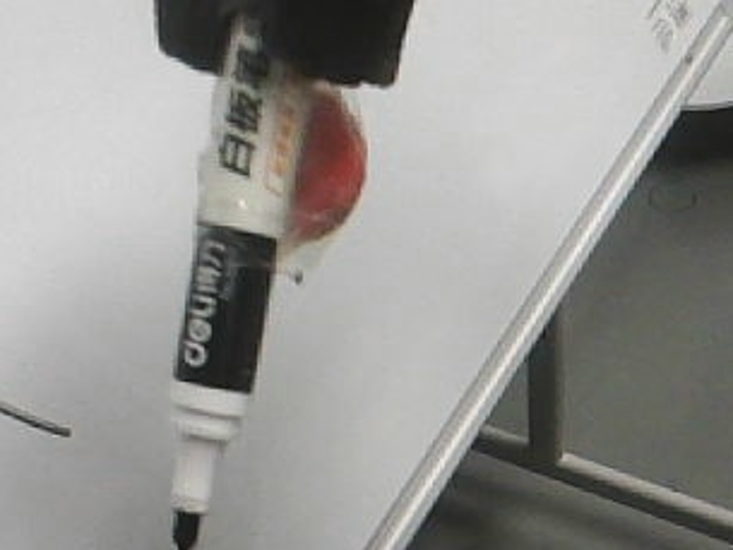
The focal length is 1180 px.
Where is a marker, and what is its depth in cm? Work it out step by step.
Location: (251, 162)
Endpoints: (190, 281), (268, 294)
Size in the image = sqrt((268 - 190)^2 + (294 - 281)^2) = 79 px
Real size ≈ 1.4 cm
Distance = focal length * real size / size in the image = 1180 * 1.4 / 79 = 20.9 cm
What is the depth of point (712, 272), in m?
1.691
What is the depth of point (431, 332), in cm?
53.2
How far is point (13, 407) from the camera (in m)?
0.391
